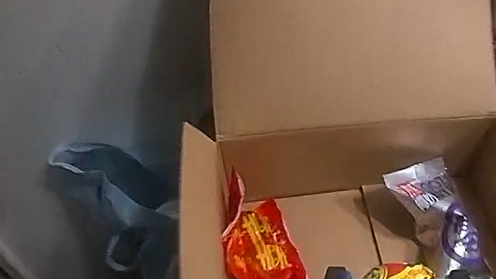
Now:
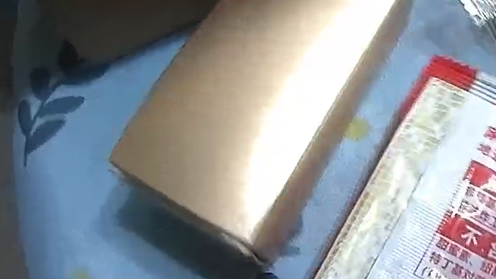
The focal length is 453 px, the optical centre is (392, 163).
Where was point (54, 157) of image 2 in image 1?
out of view
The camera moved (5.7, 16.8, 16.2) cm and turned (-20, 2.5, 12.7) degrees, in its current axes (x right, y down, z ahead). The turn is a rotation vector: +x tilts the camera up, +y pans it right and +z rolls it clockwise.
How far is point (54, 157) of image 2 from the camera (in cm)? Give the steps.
Match in image 1: out of view, so can't triangulate
Depth by eye ≈ 12.2 cm
